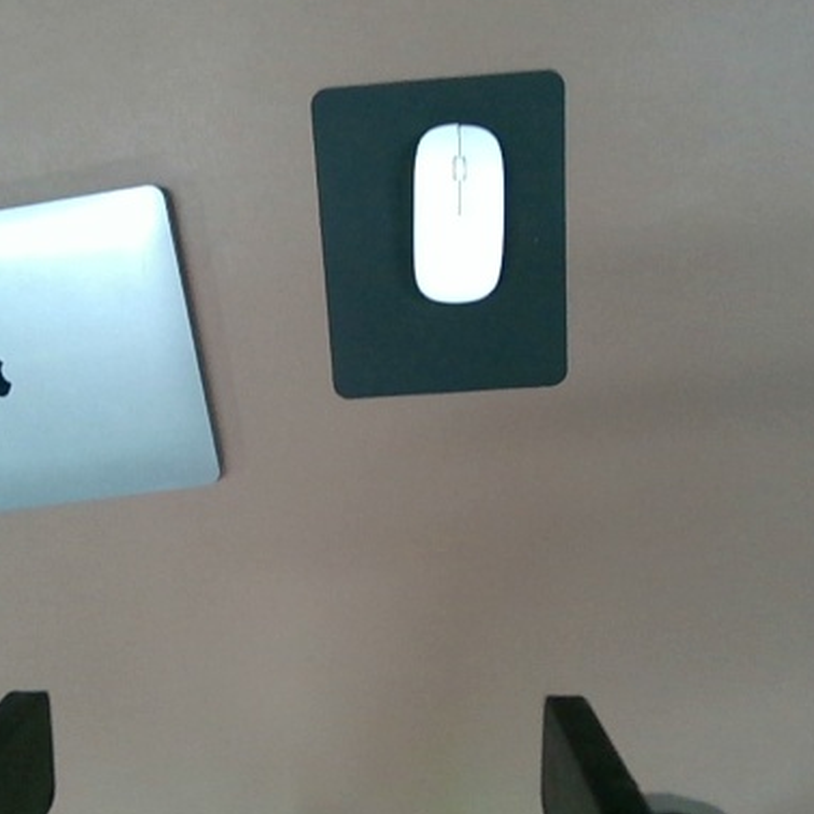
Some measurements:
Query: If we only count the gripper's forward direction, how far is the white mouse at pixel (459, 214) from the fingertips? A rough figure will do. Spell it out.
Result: thirty-nine centimetres
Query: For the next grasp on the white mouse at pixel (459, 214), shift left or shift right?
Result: right
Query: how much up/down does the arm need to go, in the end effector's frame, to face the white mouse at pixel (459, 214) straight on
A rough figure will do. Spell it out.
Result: up by sixteen centimetres
